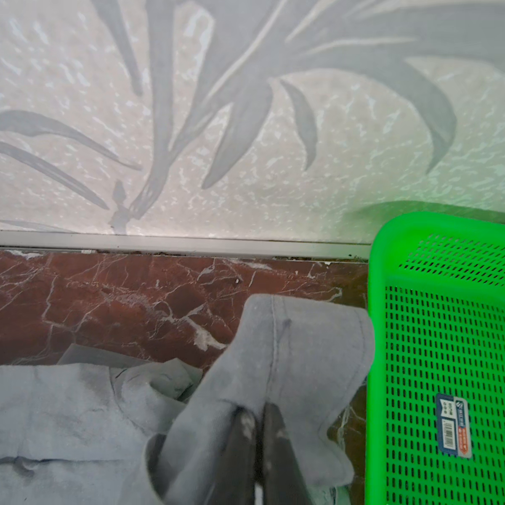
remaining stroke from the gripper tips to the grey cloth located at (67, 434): 10.7 centimetres
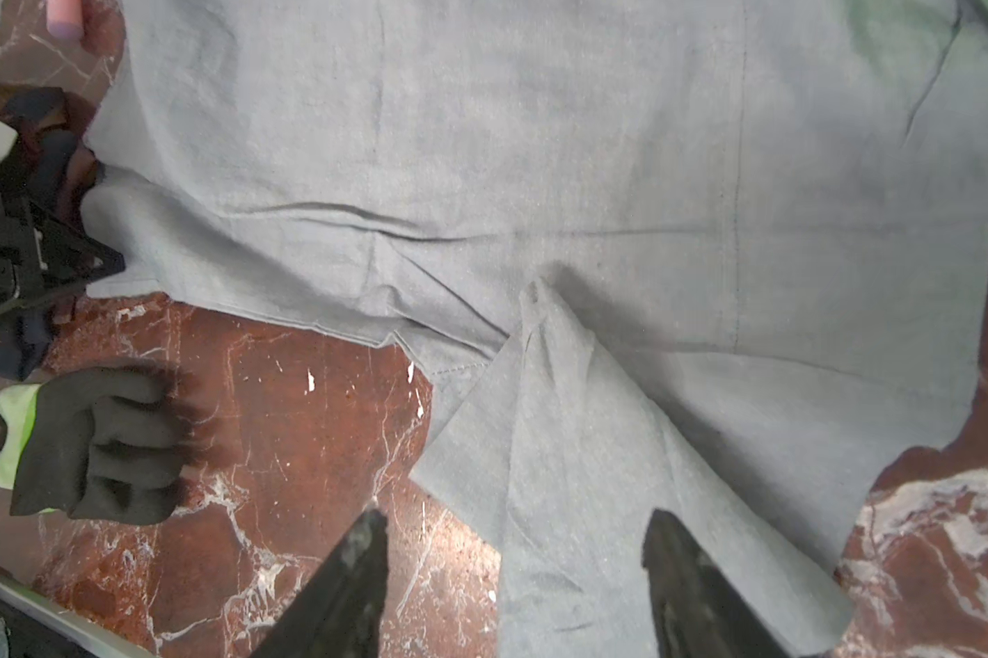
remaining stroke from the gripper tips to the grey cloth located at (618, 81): 18.9 centimetres
